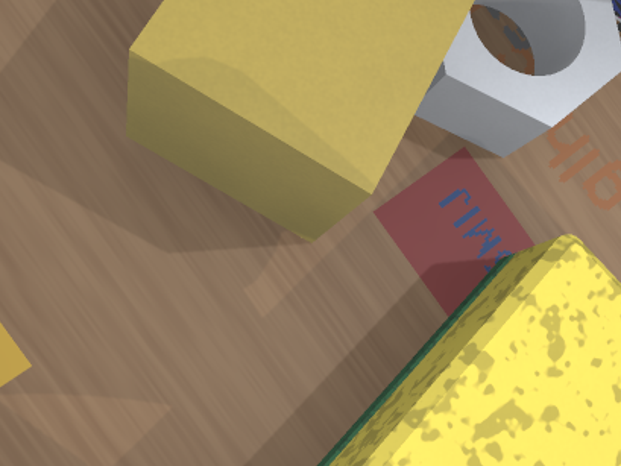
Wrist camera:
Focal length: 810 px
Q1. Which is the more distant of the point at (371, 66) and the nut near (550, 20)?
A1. nut near (550, 20)

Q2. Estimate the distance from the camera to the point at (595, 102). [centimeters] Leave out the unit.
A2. 17.1

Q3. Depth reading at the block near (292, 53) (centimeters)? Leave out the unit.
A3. 11.5

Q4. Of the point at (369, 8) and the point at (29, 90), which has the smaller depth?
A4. point at (369, 8)

